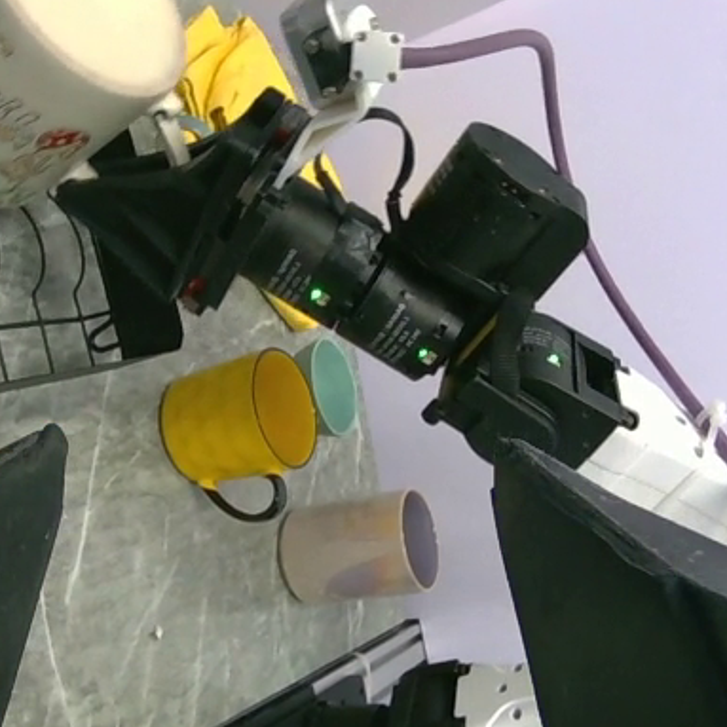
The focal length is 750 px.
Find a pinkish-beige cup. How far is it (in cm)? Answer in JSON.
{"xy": [371, 547], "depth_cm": 59.4}
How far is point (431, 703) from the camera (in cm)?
53.8
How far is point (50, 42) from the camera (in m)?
0.272
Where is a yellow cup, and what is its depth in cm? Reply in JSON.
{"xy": [240, 420], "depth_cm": 50.1}
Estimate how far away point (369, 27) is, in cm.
29.5
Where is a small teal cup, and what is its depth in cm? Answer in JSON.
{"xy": [323, 363], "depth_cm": 69.2}
